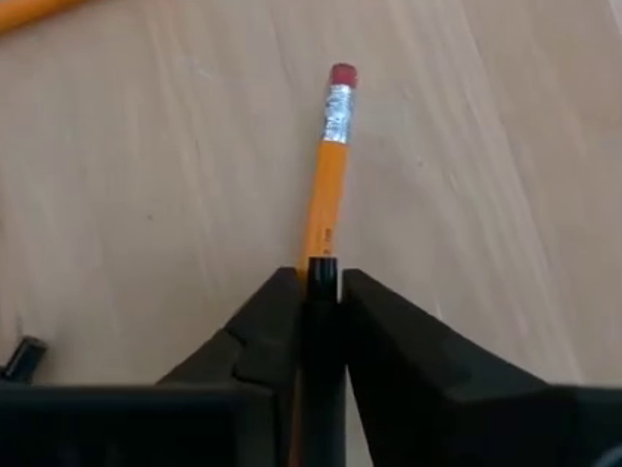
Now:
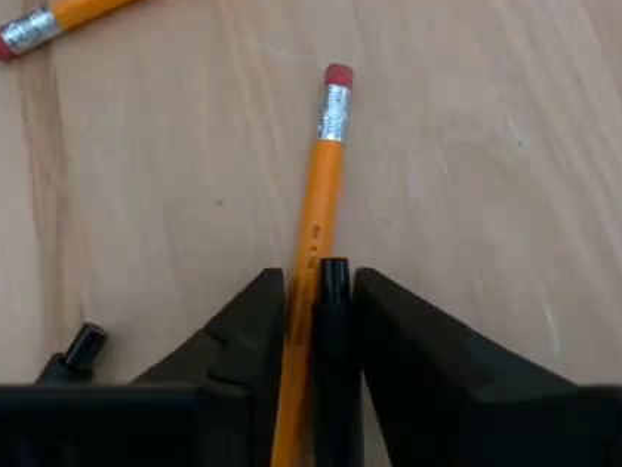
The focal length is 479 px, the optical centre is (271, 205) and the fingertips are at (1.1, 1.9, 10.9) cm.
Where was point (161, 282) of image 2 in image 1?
[97, 295]
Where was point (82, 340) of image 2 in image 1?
[21, 353]
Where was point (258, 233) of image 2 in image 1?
[188, 246]
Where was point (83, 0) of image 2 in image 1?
[7, 8]
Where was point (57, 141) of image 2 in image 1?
out of view
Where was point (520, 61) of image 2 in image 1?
[421, 89]
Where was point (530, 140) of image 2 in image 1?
[429, 161]
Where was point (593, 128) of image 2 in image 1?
[479, 151]
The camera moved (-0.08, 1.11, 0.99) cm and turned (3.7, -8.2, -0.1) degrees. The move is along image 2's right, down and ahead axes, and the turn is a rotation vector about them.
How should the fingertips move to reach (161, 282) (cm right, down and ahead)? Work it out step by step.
In image 1: (97, 295)
Lens distortion: small
With the camera's turn undone = (97, 295) rotated by (-3.7, 8.2, 0.1) degrees = (169, 323)
Parallax in y = 323 - 282 = 41 px
Pixels from centre = 323 - 205 = 118 px
Depth = (focal length × move down - pixels from centre × move ahead) / parallax = (479 × 1.11 - 118 × 0.99) / 41 = (531.69 - 116.82) / 41 = 414.87 / 41 = 10.1 cm
Right of the camera = (x - centre x) × depth / focal length = (161 - 271) × 10.1 / 479 = -2.3 cm
Down from the camera = (y - centre y) × depth / focal length = (282 - 205) × 10.1 / 479 = 1.6 cm
Offset = (right, down, depth) - fingertips = (-2.3, 1.6, 10.1) - (1.1, 1.9, 10.9) = (-3.4, -0.3, -0.8) cm
Would the fingertips close on that exact spot? maybe
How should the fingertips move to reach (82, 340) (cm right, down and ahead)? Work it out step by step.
In image 1: (21, 353)
Lens distortion: small
With the camera's turn undone = (21, 353) rotated by (-3.7, 8.2, 0.1) degrees = (98, 377)
Parallax in y = 377 - 340 = 37 px
Pixels from centre = 377 - 205 = 172 px
Depth = (focal length × move down - pixels from centre × move ahead) / parallax = (479 × 1.11 - 172 × 0.99) / 37 = (531.69 - 170.28) / 37 = 361.41 / 37 = 9.8 cm
Right of the camera = (x - centre x) × depth / focal length = (82 - 271) × 9.8 / 479 = -3.9 cm
Down from the camera = (y - centre y) × depth / focal length = (340 - 205) × 9.8 / 479 = 2.8 cm
Offset = (right, down, depth) - fingertips = (-3.9, 2.8, 9.8) - (1.1, 1.9, 10.9) = (-5.0, 0.9, -1.1) cm
Would the fingertips close on that exact spot? maybe
